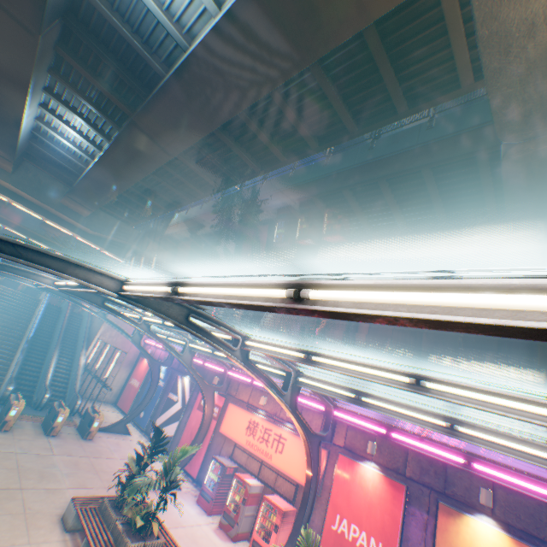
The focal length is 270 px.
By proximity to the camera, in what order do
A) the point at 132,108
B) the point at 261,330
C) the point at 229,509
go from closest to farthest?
the point at 229,509 → the point at 132,108 → the point at 261,330

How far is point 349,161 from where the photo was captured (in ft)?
44.3

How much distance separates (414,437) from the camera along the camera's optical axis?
9195 mm

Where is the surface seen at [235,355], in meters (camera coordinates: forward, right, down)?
(7.76, -1.08, 2.34)

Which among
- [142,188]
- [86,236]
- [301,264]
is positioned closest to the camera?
[301,264]

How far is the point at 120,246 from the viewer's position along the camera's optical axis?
2719cm

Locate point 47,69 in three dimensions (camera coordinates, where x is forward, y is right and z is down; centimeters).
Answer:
(1188, -982, -885)

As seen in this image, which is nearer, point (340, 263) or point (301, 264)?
point (340, 263)

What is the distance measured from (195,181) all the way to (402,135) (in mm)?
11671

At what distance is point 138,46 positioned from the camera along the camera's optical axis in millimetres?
9695

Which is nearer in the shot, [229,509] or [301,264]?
[229,509]

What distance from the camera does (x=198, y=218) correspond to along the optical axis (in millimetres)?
22750

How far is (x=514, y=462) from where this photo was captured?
8.18 m

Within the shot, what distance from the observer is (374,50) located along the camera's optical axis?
763 cm

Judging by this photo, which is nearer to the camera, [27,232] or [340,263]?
[340,263]

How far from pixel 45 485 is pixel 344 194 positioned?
1722 cm

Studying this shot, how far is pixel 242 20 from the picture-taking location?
6867 mm

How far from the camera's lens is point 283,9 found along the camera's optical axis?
6.39m

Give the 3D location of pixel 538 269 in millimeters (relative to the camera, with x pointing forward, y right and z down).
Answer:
(10148, 9815, -143)

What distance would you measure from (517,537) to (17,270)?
17.5 m

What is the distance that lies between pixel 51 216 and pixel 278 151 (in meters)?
22.2

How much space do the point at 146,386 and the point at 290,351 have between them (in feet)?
68.2

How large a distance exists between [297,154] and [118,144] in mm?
8615
